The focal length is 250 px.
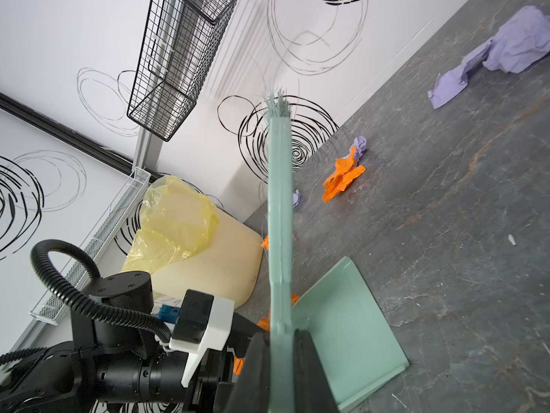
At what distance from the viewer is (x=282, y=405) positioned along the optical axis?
2.87 inches

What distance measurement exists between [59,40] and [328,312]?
2.809ft

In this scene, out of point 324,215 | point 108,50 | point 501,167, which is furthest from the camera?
point 108,50

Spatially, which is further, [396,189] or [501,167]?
[396,189]

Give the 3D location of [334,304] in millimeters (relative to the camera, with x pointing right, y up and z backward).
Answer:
(78, -121, -333)

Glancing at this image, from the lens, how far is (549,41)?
22.0 cm

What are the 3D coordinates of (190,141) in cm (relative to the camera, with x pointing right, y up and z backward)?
(-26.8, 19.5, -80.4)

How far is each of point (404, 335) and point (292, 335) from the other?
198 mm

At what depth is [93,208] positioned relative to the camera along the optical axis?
811 mm

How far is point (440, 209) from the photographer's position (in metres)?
0.258

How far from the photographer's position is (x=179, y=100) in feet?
2.091

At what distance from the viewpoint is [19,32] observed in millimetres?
636

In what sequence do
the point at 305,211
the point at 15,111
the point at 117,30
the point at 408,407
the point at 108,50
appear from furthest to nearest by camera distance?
the point at 15,111
the point at 108,50
the point at 117,30
the point at 305,211
the point at 408,407

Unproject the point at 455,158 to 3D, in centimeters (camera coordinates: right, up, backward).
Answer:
(19.8, 4.9, -27.1)

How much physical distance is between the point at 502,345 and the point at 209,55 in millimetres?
626

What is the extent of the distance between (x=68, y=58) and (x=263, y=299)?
0.763 metres

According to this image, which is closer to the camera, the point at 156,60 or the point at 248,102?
the point at 156,60

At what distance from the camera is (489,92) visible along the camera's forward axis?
0.888 ft

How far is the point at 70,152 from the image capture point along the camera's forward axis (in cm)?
84.3

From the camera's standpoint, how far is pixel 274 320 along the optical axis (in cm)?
9.2

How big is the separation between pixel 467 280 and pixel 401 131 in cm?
23.7

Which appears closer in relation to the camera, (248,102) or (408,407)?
(408,407)

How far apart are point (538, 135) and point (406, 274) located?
0.160 metres
